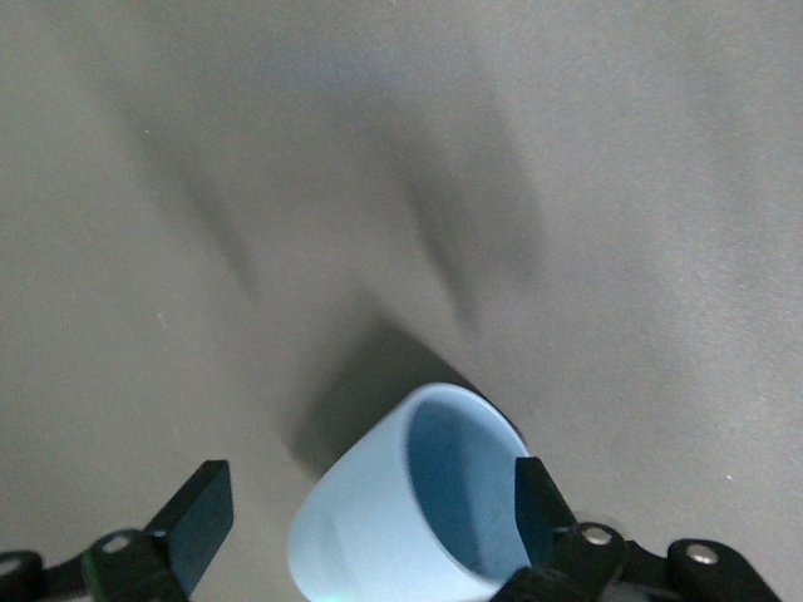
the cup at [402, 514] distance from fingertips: 1.2 centimeters
